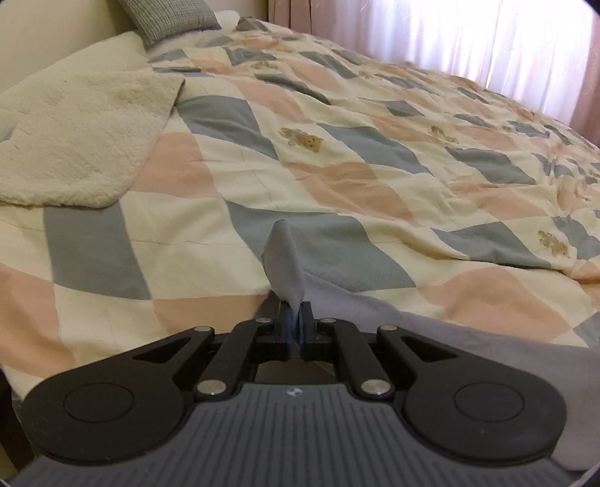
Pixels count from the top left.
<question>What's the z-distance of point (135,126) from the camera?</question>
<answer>approx. 0.332 m</answer>
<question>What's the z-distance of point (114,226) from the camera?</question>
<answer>approx. 0.253 m</answer>
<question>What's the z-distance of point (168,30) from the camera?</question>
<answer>approx. 0.702 m</answer>
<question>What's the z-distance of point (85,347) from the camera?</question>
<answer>approx. 0.186 m</answer>
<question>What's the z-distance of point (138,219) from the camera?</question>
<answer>approx. 0.262 m</answer>
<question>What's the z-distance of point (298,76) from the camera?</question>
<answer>approx. 0.624 m</answer>
